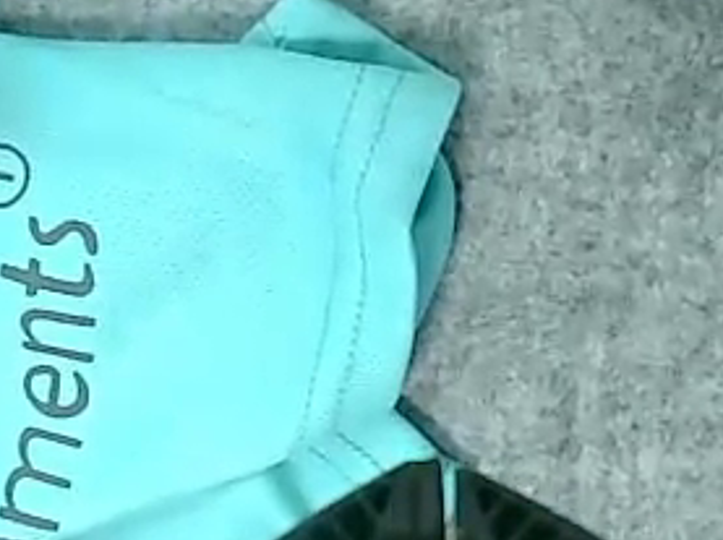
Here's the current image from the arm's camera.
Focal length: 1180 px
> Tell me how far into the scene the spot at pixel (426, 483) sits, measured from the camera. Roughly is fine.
13 centimetres
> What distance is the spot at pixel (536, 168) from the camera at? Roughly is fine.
22 centimetres
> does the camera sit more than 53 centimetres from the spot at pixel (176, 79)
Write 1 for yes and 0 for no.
0
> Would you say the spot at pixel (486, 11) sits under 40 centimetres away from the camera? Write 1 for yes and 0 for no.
1
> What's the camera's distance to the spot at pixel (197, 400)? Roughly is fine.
23 centimetres
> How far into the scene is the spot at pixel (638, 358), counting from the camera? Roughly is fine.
22 centimetres
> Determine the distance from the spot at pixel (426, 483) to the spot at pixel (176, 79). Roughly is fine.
11 centimetres
